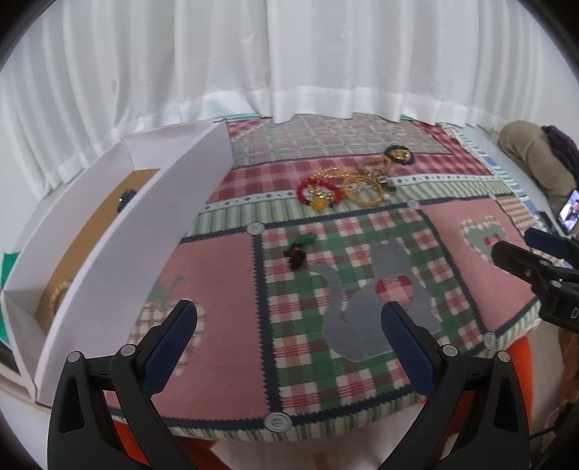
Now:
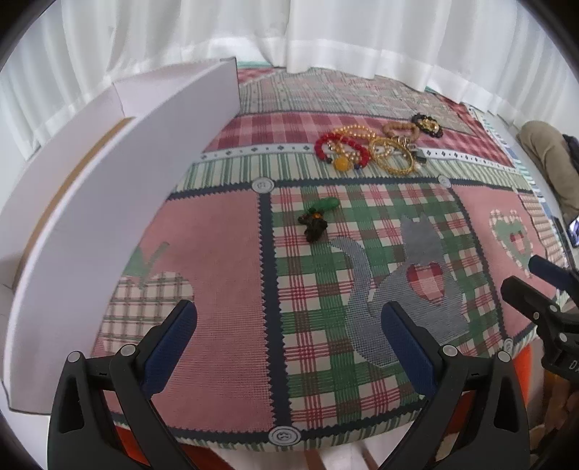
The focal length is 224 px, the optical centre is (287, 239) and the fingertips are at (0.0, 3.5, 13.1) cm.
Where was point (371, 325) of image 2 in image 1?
[345, 329]
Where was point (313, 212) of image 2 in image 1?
[294, 246]
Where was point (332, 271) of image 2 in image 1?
[311, 290]
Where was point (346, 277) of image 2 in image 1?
[323, 293]
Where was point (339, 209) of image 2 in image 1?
[317, 242]
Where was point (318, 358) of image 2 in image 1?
[301, 355]
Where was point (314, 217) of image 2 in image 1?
[295, 250]
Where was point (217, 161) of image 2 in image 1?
[218, 211]
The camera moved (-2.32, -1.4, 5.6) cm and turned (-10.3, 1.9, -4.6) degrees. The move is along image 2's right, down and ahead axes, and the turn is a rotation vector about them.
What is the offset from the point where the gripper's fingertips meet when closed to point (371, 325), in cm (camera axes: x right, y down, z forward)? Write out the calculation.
Match in image 1: (345, 329)
Lens distortion: too large to triangulate
Estimated depth: about 15.8 cm
Right of the camera: about 6.6 cm
Down from the camera: about 6.8 cm
Offset = (right, down, depth) - fingertips = (6.6, 6.8, 15.8) - (0.0, 3.5, 13.1) = (6.6, 3.3, 2.7) cm
Would closing now pinch that exact spot? no
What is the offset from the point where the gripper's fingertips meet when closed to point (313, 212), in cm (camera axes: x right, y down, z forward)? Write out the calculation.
Match in image 1: (294, 246)
Lens distortion: small
Without the rotation = (294, 246) rotated by (10.3, -1.9, 4.6) degrees = (288, 206)
Parallax in x = 288 - 313 = -25 px
Pixels from centre = 288 - 287 = 1 px
Depth = (focal length * move right - pixels from centre * move ahead) / parallax = (224 * (-2.32) - 1 * 5.6) / (-25) = (-519.68 - 5.6) / (-25) = -525.28 / (-25) = 21.0 cm
Right of the camera = (x - centre x) * depth / focal length = (313 - 287) * 21.0 / 224 = 2.4 cm
Down from the camera = (y - centre y) * depth / focal length = (212 - 239) * 21.0 / 224 = -2.5 cm
Offset = (right, down, depth) - fingertips = (2.4, -2.5, 21.0) - (0.0, 3.5, 13.1) = (2.4, -6.0, 7.9) cm
Would closing now pinch that exact spot? no
